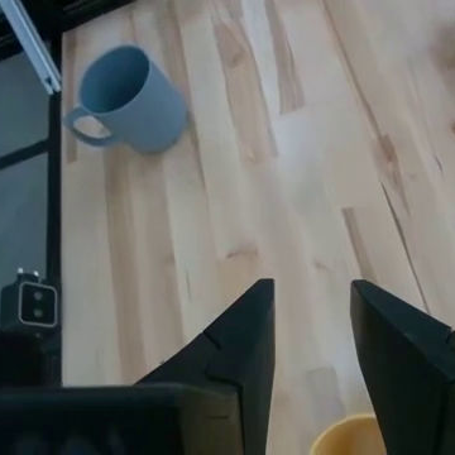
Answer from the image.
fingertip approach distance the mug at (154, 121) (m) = 0.351
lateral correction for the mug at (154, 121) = left
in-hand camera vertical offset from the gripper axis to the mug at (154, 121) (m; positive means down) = -0.007
